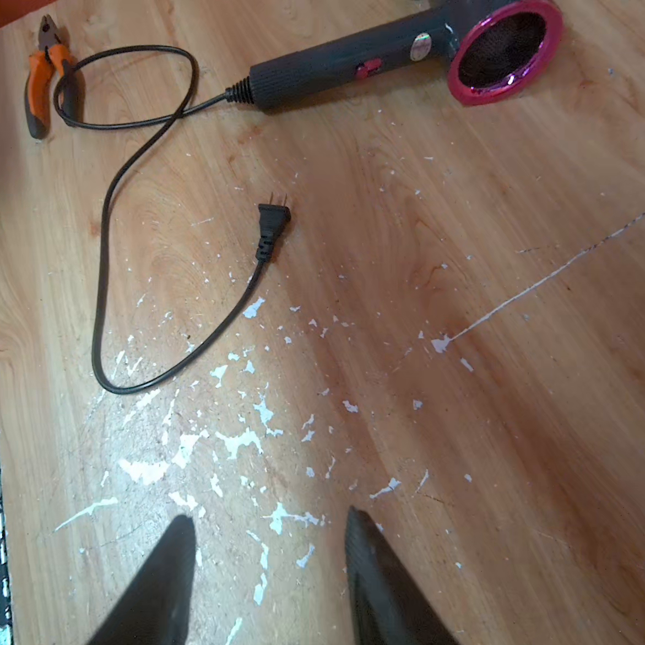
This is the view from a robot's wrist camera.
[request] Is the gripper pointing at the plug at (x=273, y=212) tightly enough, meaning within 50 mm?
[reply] yep
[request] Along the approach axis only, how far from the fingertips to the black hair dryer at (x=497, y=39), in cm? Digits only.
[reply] 29.0
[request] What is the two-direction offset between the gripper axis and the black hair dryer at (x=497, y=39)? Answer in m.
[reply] 0.175 right; 0.143 up
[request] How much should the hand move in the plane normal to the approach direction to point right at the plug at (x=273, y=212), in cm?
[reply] 0.1 left; 2.7 up
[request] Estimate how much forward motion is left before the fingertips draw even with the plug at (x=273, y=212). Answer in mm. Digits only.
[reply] 248
